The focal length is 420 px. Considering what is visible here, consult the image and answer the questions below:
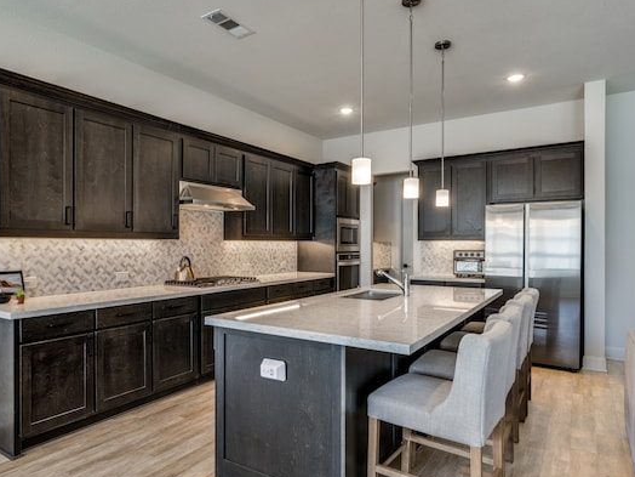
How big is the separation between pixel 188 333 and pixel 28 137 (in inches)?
76.3

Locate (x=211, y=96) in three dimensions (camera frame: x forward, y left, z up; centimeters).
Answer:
(480, 121, 161)

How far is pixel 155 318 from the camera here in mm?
3389

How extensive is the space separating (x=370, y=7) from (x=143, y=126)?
208 centimetres

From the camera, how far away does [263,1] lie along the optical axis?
300 cm

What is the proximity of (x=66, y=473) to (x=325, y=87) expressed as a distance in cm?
408

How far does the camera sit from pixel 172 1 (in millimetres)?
2965

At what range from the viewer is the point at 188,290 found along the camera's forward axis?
12.1 ft

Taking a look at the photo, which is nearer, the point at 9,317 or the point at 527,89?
the point at 9,317

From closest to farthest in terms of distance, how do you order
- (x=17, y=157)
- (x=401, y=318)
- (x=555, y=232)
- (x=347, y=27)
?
(x=401, y=318) → (x=17, y=157) → (x=347, y=27) → (x=555, y=232)

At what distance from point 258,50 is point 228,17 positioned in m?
0.56

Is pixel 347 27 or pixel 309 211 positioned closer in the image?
pixel 347 27

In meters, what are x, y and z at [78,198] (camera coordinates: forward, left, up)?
(3.12, 1.80, 0.30)

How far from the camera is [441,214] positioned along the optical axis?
5586mm

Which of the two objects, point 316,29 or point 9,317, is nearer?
point 9,317

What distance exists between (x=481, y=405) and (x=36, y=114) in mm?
3239

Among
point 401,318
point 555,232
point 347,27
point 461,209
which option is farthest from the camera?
point 461,209

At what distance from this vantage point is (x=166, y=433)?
289 centimetres

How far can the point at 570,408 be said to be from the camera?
351 cm

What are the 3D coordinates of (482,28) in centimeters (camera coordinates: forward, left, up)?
(343, -130, 166)

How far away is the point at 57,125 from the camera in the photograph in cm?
298

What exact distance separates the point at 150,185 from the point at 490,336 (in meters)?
3.02

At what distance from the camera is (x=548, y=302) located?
15.1 ft
